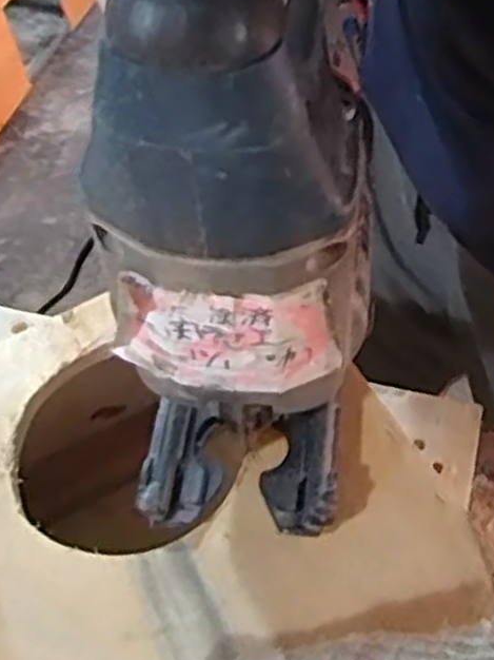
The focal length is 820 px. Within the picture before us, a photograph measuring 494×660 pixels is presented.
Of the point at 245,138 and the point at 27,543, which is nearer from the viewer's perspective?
the point at 245,138

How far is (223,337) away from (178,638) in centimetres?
11.1

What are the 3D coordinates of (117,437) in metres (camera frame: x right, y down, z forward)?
(-0.059, 0.049, 0.402)

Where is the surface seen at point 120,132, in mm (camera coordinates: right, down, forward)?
(-24, -39, 161)

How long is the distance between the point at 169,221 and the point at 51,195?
1411 millimetres

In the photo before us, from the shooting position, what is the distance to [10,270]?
4.775ft

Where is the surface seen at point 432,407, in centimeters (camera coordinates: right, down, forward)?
(9.5, 3.9, 41.2)

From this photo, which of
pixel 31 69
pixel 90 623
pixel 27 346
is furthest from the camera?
pixel 31 69

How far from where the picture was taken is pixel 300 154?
0.17 metres

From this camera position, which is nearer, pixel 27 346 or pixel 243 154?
pixel 243 154

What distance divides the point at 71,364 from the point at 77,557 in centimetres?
7.7

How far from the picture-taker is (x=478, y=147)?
363mm

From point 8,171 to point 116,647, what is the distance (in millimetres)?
1402

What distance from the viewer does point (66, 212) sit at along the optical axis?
151.0cm

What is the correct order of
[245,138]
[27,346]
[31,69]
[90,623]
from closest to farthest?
1. [245,138]
2. [90,623]
3. [27,346]
4. [31,69]

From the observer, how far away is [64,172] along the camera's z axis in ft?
5.08

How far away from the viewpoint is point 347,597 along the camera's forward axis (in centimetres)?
27.5

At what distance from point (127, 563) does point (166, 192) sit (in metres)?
0.16

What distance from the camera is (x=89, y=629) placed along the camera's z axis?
27.8 centimetres

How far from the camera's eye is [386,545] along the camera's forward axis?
0.28 metres

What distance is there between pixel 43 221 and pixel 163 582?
4.240 ft

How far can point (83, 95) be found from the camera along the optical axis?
1.69 m

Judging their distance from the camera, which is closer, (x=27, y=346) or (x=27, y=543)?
(x=27, y=543)
